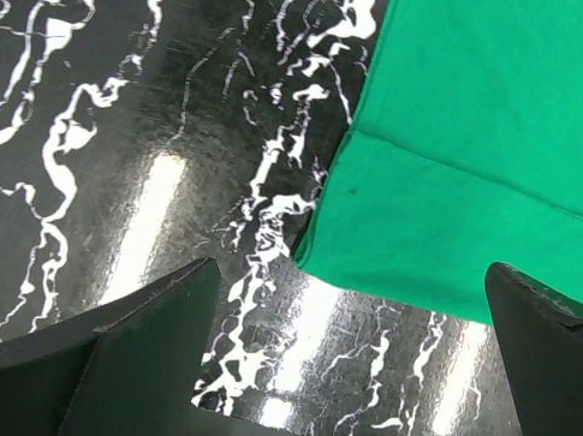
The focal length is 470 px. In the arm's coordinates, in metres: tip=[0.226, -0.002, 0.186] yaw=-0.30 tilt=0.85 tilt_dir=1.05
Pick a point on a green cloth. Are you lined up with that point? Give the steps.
Green cloth: at (547, 126)
Spot straight below the gripper: (293, 228)
Error right in the image ≈ 0.194 m
Error up in the image ≈ 0.078 m
Image right, in the arm's axes = (cos(yaw), sin(yaw)) = (cos(-0.30), sin(-0.30)) = (0.955, -0.296)
Image up, in the arm's axes = (-sin(yaw), cos(yaw)) = (0.296, 0.955)
Move = error right × image right + error up × image up = 0.194 × (0.955, -0.296) + 0.078 × (0.296, 0.955) = (0.208, 0.017) m
Goal = tip + move = (0.226, -0.002) + (0.208, 0.017) = (0.434, 0.015) m
Length of the move = √(0.208² + 0.017²) = 0.209 m
Lined up (within 0.02 m)? 0.209 ≥ 0.02, so no
